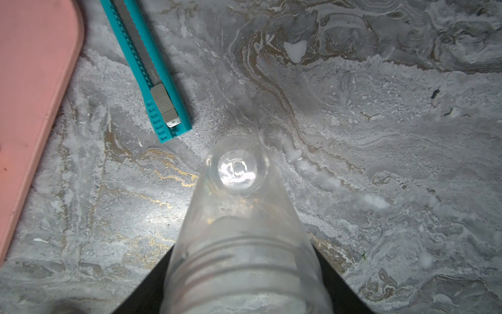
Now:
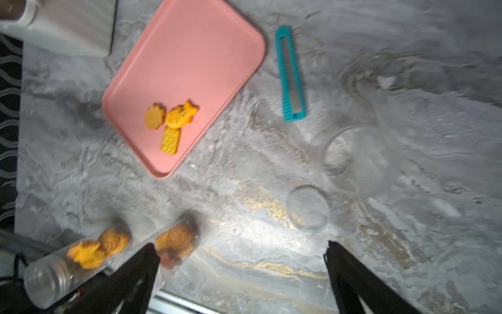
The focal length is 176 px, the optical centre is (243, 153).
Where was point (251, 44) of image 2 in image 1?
[52, 2]
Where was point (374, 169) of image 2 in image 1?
[298, 179]
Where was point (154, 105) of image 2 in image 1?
out of view
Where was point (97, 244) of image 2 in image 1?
out of view
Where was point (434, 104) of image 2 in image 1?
[357, 76]
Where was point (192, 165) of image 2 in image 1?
[36, 239]
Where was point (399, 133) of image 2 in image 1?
[321, 124]
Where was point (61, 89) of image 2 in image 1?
out of view
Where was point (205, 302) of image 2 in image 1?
out of view
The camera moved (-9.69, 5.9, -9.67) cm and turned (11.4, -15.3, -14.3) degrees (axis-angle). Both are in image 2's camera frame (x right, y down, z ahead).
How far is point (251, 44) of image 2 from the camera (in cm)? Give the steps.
Match in image 1: (52, 2)
Lens distortion: small, but non-square pixels can throw off triangulation
Depth by eye ~ 29.7 cm
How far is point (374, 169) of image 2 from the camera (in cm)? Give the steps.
Match in image 1: (298, 179)
Lens distortion: small
Corrected for the turn = (298, 179) rotated by (-11.4, 15.3, 14.3) degrees = (346, 245)
Disparity in y = 245 - 169 = 76 px
Pixels from centre = 245 - 153 = 92 px
Depth = (focal length * move down - pixels from centre * move ahead) / disparity = (176 * 5.9 - 92 * (-9.67)) / 76 = (1038.4 - (-889.64)) / 76 = 1928.04 / 76 = 25.4 cm
